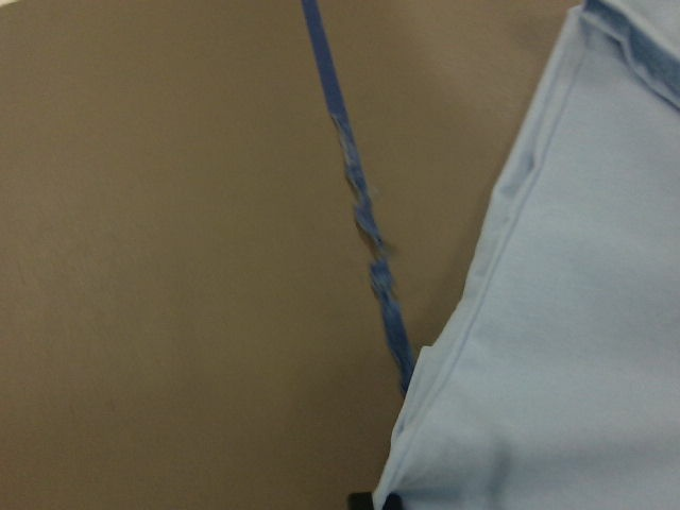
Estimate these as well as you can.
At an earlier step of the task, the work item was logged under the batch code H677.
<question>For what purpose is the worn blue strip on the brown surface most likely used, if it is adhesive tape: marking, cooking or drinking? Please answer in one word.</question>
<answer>Marking</answer>
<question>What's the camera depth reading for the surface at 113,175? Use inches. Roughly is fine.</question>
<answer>Roughly 12 inches.</answer>
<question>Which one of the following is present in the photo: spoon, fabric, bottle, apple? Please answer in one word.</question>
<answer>Fabric</answer>
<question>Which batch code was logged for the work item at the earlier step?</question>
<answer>Batch code H677</answer>
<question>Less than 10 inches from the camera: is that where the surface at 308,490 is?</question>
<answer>Yes.</answer>
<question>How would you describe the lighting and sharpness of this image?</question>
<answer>The image is dimly lit and somewhat soft in focus.</answer>
